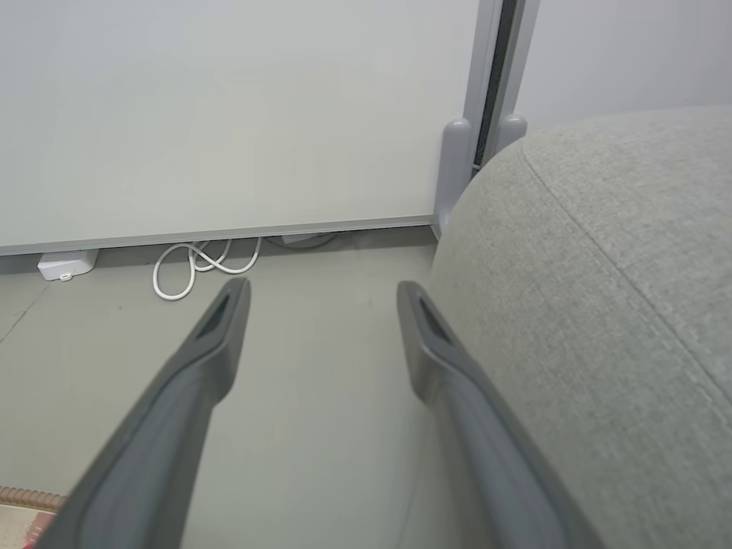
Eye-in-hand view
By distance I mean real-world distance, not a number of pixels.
Measured point to point, the spot at pixel x=585, y=467 and the spot at pixel x=374, y=431 are 35 centimeters apart.
Between the spot at pixel x=701, y=395 and the spot at pixel x=386, y=288, the object deeper in the scene is the spot at pixel x=386, y=288.
Along the camera's viewing axis, the spot at pixel x=585, y=467 is 14 centimeters out.
distance from the spot at pixel x=701, y=395 to the spot at pixel x=367, y=401 is roughly 40 centimeters
The spot at pixel x=386, y=288 lies at a distance from the spot at pixel x=136, y=68 of about 49 centimeters.
The range from the camera to the spot at pixel x=367, y=401 is 49 centimeters.
